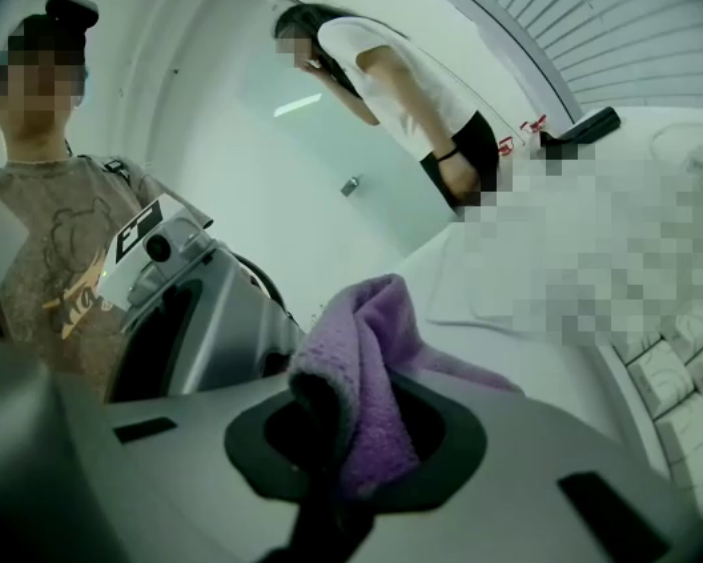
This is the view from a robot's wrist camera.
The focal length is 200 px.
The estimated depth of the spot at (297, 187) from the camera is 124.5 cm.
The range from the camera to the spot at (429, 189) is 105.4 cm.
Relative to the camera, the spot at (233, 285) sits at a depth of 7.8 cm.
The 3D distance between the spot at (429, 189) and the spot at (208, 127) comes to 181.8 cm.
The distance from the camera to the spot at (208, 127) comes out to 120.3 cm.
